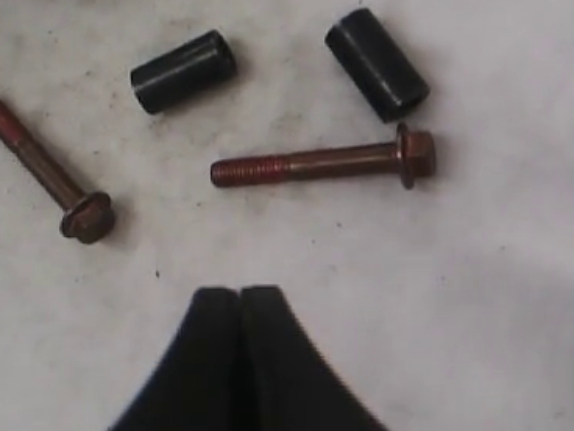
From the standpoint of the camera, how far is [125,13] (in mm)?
278

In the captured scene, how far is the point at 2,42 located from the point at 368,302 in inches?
6.80

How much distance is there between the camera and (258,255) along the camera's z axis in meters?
0.264

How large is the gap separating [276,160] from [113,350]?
0.091m

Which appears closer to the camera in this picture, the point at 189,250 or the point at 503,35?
the point at 503,35

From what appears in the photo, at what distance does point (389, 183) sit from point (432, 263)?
0.094 ft

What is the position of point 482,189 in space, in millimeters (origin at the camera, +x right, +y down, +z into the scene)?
(61, -8, 246)

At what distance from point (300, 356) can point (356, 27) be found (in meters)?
0.167

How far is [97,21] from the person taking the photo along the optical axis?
0.281 m

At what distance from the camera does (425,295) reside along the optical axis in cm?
25.0

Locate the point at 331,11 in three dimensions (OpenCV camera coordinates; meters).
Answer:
(0.016, -0.070, 0.259)

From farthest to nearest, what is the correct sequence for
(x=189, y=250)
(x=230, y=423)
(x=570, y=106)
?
(x=189, y=250) → (x=570, y=106) → (x=230, y=423)

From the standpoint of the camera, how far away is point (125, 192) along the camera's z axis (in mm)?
277

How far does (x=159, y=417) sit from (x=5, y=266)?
22.7cm

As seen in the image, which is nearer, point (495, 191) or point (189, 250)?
point (495, 191)

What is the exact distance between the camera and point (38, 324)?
284 millimetres

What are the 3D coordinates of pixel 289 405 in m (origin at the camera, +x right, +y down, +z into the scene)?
(0.000, 0.020, 0.085)

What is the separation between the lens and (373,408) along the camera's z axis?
25.3 centimetres

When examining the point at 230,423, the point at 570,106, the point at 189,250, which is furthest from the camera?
the point at 189,250

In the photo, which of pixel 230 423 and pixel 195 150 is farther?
pixel 195 150

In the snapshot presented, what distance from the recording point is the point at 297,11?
262 millimetres

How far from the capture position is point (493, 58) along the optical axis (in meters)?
0.246

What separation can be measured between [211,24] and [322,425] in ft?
0.694
